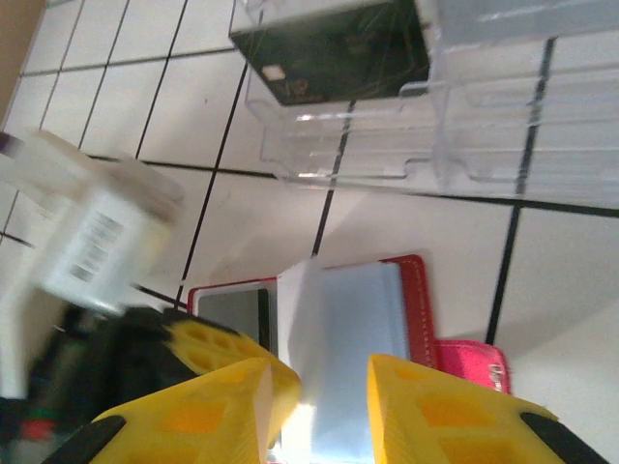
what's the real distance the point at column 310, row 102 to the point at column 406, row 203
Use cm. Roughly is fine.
8 centimeters
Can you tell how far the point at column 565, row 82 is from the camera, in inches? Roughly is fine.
7 inches
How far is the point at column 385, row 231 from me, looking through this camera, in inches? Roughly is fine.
8 inches
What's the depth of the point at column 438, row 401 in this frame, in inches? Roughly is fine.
3 inches
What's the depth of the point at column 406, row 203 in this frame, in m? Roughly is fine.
0.20 meters
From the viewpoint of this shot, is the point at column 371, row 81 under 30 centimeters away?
yes
